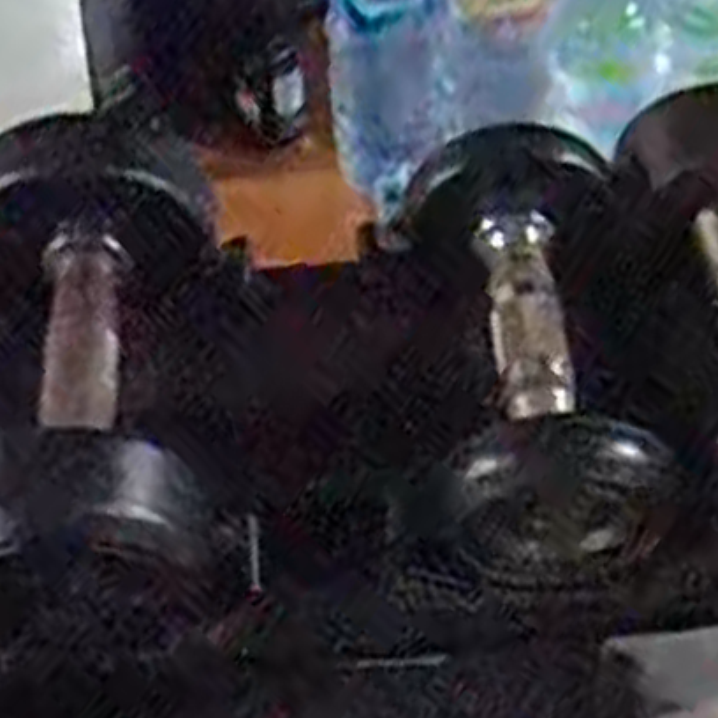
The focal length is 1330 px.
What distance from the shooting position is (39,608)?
0.648 m

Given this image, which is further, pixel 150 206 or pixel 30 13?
pixel 30 13

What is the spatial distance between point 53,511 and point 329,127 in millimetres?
381

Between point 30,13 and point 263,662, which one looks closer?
point 263,662

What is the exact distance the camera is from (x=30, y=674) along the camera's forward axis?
65.6 centimetres

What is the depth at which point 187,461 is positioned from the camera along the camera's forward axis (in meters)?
0.620

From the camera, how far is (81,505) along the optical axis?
2.090ft

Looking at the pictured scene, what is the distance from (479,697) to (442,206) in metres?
0.238

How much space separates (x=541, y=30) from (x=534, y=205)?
0.603ft

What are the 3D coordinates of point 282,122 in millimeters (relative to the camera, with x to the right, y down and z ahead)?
(-53, -167, 945)

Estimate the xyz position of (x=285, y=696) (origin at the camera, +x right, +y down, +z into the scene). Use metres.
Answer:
(-0.034, 0.161, 0.640)

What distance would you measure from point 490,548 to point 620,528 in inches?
2.44

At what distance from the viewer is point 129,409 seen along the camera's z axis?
0.623 meters

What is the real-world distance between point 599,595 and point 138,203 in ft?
0.932

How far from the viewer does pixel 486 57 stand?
813mm

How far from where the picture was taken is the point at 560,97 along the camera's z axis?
2.701 ft

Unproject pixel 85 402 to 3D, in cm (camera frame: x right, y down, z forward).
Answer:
(-12.5, 2.0, 62.0)

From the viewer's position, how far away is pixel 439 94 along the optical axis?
0.840 meters

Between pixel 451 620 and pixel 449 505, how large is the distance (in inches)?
2.36

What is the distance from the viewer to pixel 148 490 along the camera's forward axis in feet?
1.775
